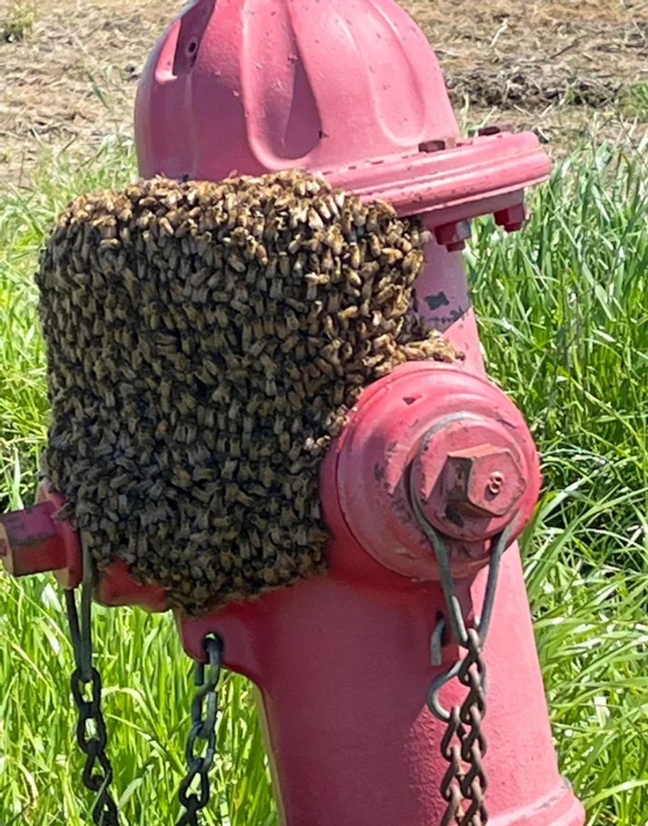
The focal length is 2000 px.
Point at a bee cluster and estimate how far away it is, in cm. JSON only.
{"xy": [215, 368], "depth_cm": 107.3}
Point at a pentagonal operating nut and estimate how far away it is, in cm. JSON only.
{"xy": [483, 480], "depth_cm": 103.2}
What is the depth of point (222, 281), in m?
1.057
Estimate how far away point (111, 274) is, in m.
1.079
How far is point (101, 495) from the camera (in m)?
1.096
